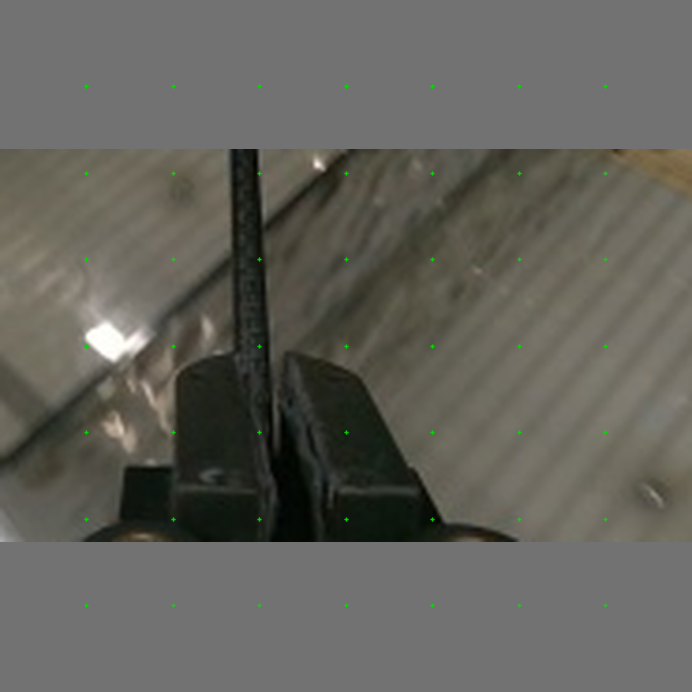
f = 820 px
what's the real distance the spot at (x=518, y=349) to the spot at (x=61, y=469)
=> 153 mm.
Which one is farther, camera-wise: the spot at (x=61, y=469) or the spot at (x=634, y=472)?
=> The spot at (x=634, y=472).
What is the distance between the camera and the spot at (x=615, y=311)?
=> 280 mm.
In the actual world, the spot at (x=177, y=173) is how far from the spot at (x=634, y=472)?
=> 182 mm.
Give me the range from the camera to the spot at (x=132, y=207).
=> 290 mm.
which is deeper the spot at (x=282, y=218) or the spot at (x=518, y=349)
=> The spot at (x=518, y=349).
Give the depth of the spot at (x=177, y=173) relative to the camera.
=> 301 mm.
